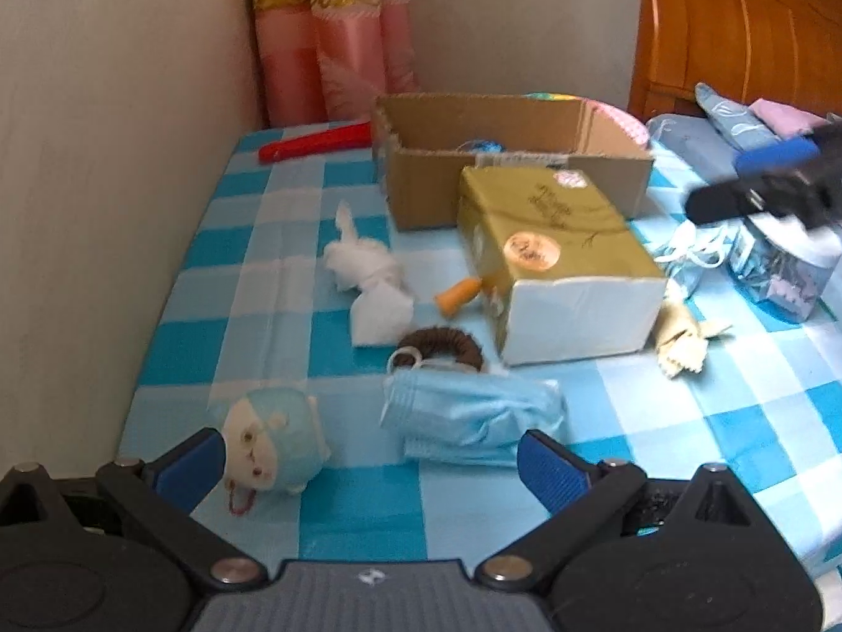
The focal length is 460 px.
If a spotlight crossed the photo starting at the left edge, would it light the gold tissue box @ (557, 255) before or after lighting the centre?
A: before
B: after
B: after
Suppose two grippers wait at opposite side edges of the image. Which one, right or left, has the longer reach to the gold tissue box @ (557, 255)?
A: right
B: left
B: left
